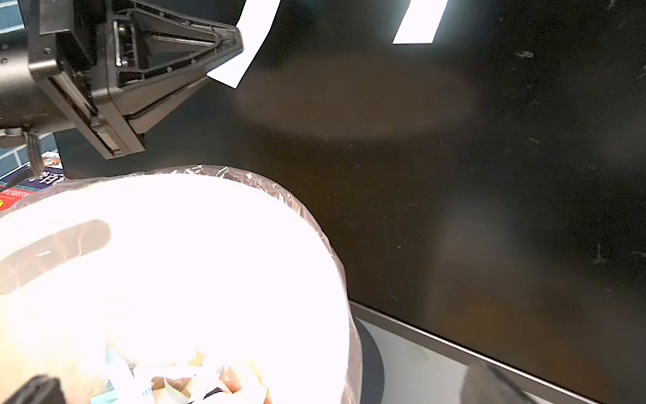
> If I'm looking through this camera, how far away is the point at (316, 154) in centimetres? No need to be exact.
32 cm.
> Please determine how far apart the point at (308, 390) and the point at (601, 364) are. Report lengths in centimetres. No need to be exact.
19 cm.
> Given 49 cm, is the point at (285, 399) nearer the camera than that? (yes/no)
Yes.
